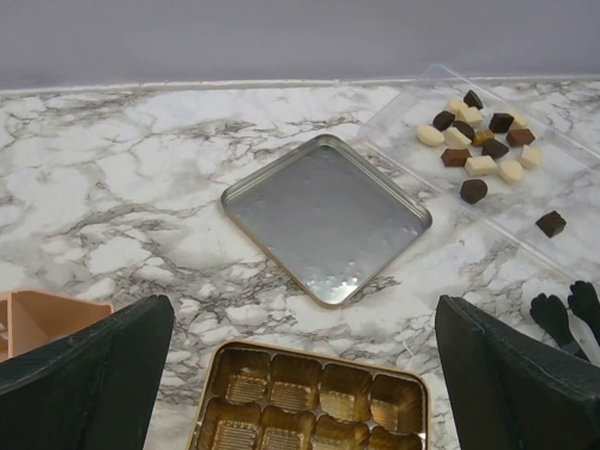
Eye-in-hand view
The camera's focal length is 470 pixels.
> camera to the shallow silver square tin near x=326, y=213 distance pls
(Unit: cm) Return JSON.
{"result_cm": 54.4}
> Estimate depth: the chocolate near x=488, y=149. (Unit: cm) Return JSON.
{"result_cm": 63.2}
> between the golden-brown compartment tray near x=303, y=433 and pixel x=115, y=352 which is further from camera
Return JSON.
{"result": "golden-brown compartment tray near x=303, y=433"}
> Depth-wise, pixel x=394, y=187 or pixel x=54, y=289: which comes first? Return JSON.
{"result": "pixel x=54, y=289"}
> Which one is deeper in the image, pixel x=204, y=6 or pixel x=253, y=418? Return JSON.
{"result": "pixel x=204, y=6"}
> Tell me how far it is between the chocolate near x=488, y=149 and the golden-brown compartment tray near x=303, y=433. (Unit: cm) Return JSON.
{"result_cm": 45.3}
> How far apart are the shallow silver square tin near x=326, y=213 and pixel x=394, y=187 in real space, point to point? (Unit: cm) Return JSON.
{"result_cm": 9.9}
